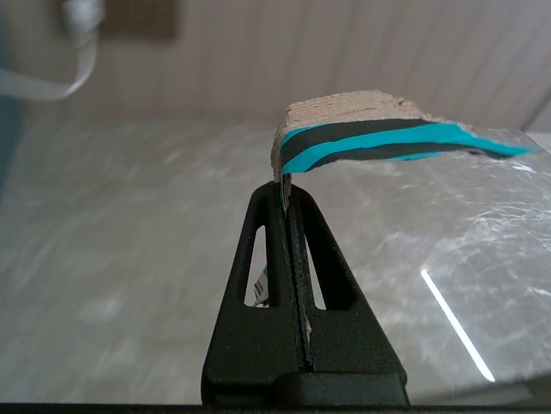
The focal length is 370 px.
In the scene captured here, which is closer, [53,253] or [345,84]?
[53,253]

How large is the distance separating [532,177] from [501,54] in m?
0.25

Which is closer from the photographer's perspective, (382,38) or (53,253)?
(53,253)

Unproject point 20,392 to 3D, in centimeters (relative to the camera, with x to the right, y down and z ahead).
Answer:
(-23.5, 17.1, 32.1)

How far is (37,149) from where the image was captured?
1.845ft

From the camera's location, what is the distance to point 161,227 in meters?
0.51

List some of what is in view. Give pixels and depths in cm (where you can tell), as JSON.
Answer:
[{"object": "torn paper scrap", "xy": [375, 135]}, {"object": "grey marble counter", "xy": [122, 242], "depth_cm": 48.0}]

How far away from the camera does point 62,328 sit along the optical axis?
37.5cm

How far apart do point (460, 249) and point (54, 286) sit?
563mm

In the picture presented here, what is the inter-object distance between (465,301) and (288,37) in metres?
0.46

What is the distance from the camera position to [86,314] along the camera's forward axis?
0.39m

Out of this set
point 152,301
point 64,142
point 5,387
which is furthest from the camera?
point 64,142

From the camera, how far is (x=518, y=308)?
0.51m

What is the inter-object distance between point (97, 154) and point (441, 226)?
57.6cm

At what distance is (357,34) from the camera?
63.4 cm

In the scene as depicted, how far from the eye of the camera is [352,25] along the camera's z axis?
619mm

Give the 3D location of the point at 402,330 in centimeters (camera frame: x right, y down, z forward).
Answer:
(15.1, 14.8, 45.5)

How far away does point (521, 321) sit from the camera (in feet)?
1.62
